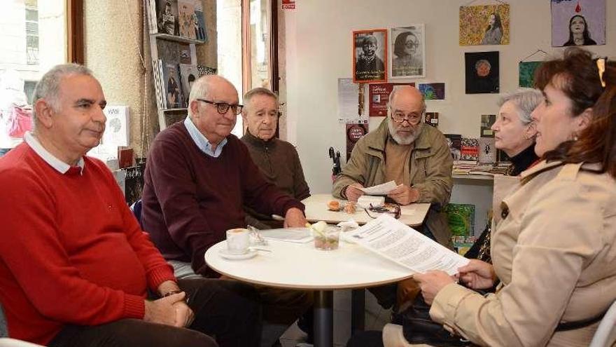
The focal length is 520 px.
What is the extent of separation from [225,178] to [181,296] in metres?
0.79

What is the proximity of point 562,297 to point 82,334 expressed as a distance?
1.26m

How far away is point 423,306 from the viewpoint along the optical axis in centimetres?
151

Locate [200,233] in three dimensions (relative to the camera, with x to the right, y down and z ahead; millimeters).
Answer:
(-442, 248, 2139)

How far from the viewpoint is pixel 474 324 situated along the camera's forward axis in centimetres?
121

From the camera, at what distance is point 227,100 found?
2461mm

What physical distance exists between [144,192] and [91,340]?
0.98 meters

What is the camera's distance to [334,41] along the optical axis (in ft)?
16.2

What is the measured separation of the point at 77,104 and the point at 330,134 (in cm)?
351

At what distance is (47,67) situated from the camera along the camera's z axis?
96.1 inches

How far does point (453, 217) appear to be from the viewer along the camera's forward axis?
4719 millimetres

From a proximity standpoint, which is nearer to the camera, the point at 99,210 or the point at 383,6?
the point at 99,210

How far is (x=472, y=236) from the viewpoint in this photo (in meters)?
4.70

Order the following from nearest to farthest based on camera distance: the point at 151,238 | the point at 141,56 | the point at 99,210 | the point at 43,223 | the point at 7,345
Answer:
the point at 7,345, the point at 43,223, the point at 99,210, the point at 151,238, the point at 141,56

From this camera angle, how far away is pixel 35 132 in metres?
1.63

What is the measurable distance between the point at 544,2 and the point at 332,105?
2.02 m

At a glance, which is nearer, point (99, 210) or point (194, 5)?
point (99, 210)

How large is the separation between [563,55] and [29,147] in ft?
5.03

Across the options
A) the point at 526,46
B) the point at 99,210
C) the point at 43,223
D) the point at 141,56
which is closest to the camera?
the point at 43,223

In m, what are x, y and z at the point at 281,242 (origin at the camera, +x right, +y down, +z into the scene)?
(-0.10, 0.26, 2.00)

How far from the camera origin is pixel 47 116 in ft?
5.31

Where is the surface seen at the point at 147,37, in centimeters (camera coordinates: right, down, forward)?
(-89, -75, 288)

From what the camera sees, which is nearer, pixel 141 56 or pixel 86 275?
pixel 86 275
